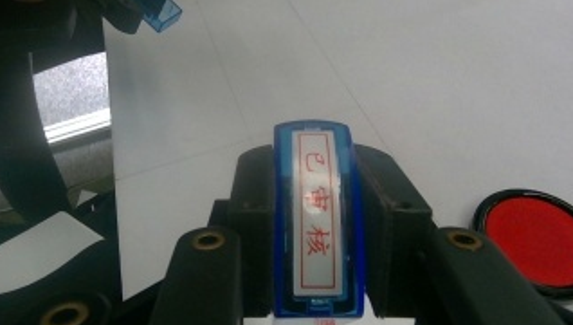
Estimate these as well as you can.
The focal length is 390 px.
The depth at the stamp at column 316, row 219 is 83 mm.
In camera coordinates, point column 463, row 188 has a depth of 264 mm.
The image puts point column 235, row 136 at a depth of 308 mm.
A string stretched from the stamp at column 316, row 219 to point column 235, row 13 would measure 377 mm.
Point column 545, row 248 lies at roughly 222 mm from the camera.
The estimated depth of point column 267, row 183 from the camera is 85 mm.
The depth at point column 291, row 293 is 80 mm.
